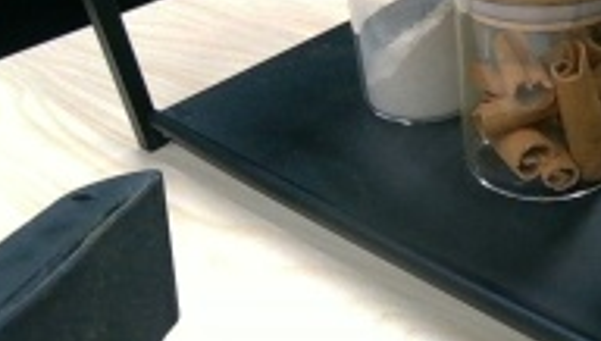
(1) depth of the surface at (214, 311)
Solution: around 24.3 cm
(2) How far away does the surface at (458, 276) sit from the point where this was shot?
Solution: around 21.2 cm
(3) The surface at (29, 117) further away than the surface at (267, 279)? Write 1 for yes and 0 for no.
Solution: 1
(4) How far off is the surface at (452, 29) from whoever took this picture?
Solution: around 27.2 cm
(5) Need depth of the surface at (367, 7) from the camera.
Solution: around 27.7 cm
